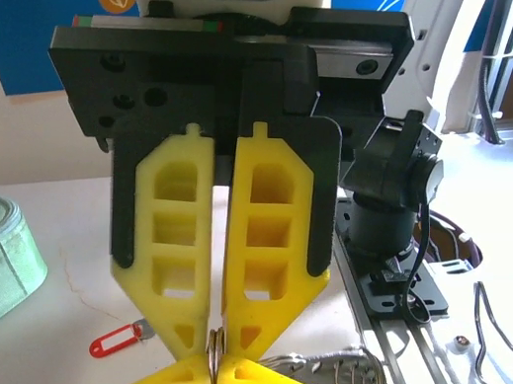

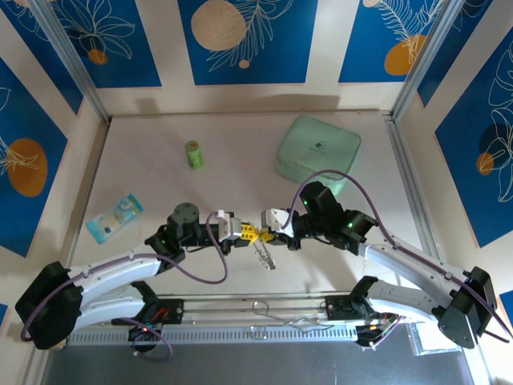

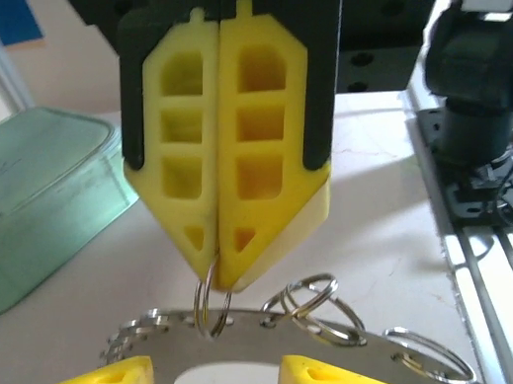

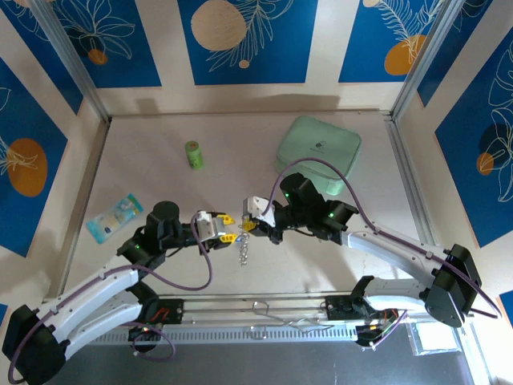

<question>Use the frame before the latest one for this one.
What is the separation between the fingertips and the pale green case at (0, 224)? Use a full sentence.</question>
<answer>Measured at the fingertips, my distance to the pale green case at (0, 224) is 34 cm.</answer>
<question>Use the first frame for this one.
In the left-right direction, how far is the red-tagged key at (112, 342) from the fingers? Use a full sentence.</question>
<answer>Seen from the wrist camera, the red-tagged key at (112, 342) is offset from the fingertips by 9 cm left.</answer>
